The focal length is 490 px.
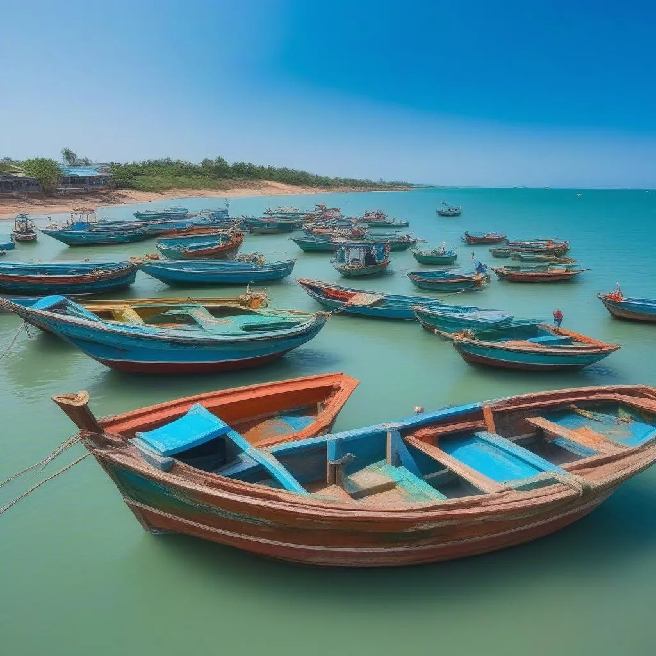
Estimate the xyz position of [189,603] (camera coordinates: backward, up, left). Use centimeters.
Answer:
(-566, -318, 160)

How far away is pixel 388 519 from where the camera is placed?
16.9ft

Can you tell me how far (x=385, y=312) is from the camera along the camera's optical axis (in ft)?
55.8

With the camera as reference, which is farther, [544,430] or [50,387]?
[50,387]

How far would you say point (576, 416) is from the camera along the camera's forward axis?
27.3 feet

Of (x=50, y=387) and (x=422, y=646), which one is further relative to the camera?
(x=50, y=387)

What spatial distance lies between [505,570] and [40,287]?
1810cm

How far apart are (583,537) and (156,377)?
9.32 metres

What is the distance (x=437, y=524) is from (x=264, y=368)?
7967mm

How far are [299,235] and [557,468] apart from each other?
41061 mm

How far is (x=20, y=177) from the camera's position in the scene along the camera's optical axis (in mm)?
53906

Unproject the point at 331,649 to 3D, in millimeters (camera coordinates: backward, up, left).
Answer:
(-5180, -3391, -37)

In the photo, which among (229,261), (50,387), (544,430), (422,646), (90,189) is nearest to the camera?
(422,646)

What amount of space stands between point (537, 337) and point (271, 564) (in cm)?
1005

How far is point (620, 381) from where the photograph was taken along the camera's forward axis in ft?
39.9

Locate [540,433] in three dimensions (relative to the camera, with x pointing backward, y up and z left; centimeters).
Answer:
(-797, -171, -345)

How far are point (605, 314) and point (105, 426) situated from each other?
18.0m

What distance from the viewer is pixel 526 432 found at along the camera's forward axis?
26.2 feet

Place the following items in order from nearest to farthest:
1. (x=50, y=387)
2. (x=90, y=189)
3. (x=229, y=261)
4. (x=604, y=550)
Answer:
(x=604, y=550) < (x=50, y=387) < (x=229, y=261) < (x=90, y=189)

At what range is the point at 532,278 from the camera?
23953mm

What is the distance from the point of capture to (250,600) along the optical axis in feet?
18.6

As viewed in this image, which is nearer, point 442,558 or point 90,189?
point 442,558

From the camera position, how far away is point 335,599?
18.5ft
